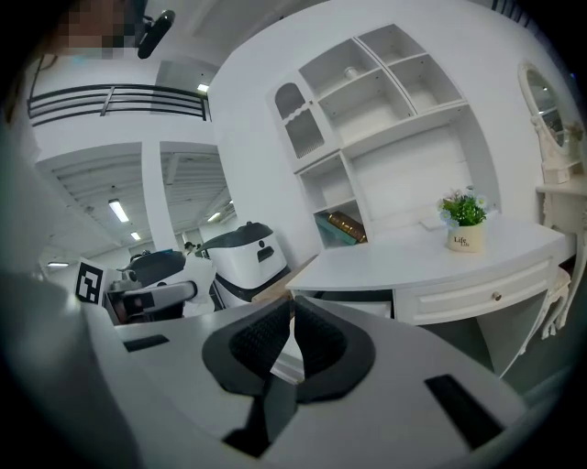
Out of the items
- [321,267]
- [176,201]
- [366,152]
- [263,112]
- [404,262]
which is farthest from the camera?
[176,201]

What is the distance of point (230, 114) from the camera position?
1332 mm

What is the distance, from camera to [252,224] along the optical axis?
0.975 m

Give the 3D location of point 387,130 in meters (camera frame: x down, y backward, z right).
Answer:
(-0.461, -0.481, 0.423)

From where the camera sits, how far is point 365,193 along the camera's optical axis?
2.643 ft

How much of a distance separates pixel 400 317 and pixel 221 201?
488.3 centimetres

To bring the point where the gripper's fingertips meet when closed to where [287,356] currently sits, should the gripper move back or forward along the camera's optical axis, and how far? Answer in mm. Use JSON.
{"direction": "forward", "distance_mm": 147}

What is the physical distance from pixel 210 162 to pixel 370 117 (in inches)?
106.14

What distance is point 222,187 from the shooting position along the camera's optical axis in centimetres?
354.8

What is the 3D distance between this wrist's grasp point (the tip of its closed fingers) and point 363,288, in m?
0.338

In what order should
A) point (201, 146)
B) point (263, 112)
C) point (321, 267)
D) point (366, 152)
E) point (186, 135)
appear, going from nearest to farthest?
point (321, 267) < point (366, 152) < point (263, 112) < point (186, 135) < point (201, 146)

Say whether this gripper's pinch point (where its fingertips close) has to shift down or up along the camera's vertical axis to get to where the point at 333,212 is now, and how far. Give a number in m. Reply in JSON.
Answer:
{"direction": "up", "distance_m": 0.157}

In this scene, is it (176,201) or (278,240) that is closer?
(278,240)

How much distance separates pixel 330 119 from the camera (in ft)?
2.282

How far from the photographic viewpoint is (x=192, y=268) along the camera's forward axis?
0.550 ft

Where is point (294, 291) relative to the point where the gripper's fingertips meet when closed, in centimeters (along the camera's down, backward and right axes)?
(19.8, -44.4, 0.7)

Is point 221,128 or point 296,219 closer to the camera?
point 296,219

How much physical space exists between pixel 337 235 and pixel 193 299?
0.742 metres

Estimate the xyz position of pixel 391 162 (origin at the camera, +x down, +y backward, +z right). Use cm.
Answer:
(-40.7, -67.5, 56.8)

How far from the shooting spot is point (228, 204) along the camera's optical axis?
15.546 feet

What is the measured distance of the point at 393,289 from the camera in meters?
0.309

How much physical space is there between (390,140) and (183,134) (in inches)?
86.66

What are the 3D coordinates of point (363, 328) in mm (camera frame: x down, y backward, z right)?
(49, -58, 35)

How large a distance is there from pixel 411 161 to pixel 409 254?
589 millimetres

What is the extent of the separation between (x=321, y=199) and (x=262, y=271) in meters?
0.631

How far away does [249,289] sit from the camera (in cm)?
81.2

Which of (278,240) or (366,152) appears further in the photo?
(278,240)
